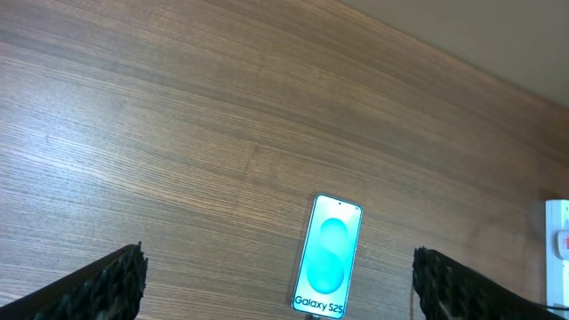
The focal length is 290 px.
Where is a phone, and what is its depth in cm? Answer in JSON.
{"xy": [331, 243], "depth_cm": 37.5}
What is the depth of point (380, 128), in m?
0.449
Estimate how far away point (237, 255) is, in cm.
34.6
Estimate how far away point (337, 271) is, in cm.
36.9
